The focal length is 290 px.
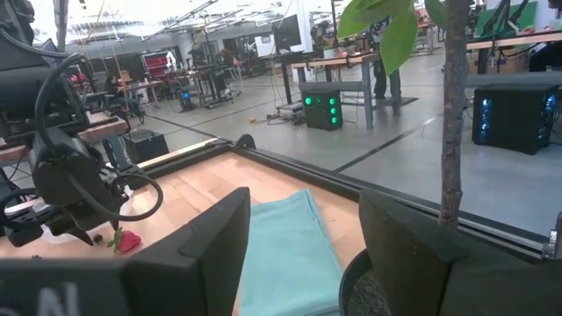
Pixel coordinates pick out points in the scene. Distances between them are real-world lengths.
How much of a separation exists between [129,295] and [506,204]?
2259mm

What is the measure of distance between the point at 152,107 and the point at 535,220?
469.4 cm

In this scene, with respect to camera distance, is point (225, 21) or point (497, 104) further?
point (225, 21)

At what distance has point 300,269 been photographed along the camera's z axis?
329 millimetres

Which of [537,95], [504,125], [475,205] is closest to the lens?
[475,205]

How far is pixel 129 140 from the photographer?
2.398 meters

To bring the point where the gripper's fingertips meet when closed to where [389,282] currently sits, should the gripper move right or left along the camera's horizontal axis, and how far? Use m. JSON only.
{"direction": "right", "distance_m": 0.022}

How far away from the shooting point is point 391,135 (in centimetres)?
309.2

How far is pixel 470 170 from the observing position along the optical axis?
86.91 inches

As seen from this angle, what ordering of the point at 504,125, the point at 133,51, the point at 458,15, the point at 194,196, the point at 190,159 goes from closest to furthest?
the point at 458,15
the point at 194,196
the point at 190,159
the point at 504,125
the point at 133,51

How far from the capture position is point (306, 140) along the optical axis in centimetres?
338.5

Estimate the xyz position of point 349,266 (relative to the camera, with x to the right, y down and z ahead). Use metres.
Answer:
(0.049, 0.077, 0.202)

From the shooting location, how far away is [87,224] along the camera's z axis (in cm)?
37.5

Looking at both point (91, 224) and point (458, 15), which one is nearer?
point (458, 15)

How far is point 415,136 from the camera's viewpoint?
2.970 meters

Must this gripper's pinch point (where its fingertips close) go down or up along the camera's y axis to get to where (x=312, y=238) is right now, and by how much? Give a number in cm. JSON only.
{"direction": "down", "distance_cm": 8.6}

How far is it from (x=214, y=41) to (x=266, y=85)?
106.0cm

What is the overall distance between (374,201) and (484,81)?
126.14 inches

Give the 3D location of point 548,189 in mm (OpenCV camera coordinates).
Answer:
(1735, 202, 1828)

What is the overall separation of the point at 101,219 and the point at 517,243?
1.660ft

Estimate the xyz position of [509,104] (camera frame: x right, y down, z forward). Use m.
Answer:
(1.908, -0.442, 2.346)

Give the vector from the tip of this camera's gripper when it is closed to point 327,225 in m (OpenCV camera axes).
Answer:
(0.058, 0.081, 0.312)

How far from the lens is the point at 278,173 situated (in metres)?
0.635

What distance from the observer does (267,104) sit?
4.610 meters

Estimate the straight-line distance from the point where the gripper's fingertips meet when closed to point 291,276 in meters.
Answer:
0.243

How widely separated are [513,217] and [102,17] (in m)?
5.118
